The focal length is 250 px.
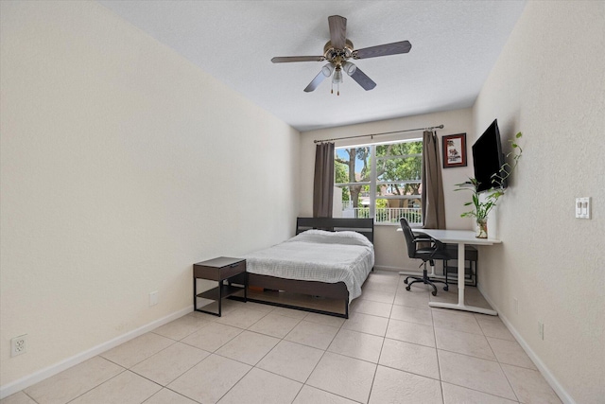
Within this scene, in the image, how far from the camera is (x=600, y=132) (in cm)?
118

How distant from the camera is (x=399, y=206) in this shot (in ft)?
15.2

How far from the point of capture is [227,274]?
2.67 meters

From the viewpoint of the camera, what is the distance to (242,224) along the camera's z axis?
3607mm

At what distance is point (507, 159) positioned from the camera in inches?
92.9

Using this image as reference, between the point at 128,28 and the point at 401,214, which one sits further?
the point at 401,214

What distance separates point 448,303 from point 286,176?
3.27 meters

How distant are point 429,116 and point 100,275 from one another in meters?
4.92

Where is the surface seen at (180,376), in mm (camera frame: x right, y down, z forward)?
(-832, 1182, 1674)

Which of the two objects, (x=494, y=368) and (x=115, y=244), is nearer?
(x=494, y=368)

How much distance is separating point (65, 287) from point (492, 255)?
4.05m

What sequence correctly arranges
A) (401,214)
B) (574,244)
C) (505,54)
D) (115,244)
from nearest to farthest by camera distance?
1. (574,244)
2. (115,244)
3. (505,54)
4. (401,214)

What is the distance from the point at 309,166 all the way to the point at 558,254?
4150 millimetres

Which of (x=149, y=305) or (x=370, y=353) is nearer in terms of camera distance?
(x=370, y=353)

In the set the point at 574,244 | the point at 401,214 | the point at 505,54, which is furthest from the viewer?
the point at 401,214

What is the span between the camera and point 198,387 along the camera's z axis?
1570mm

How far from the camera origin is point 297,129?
5184 mm

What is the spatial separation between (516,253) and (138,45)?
3.86 metres

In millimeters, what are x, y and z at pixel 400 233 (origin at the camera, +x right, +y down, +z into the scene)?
(1764, 563, 4441)

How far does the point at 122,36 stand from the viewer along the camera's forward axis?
2.12 meters

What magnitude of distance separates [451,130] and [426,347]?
354 centimetres

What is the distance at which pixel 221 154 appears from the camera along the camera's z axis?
3213 millimetres

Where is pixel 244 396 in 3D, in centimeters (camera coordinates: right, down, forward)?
(-35, 118, 149)
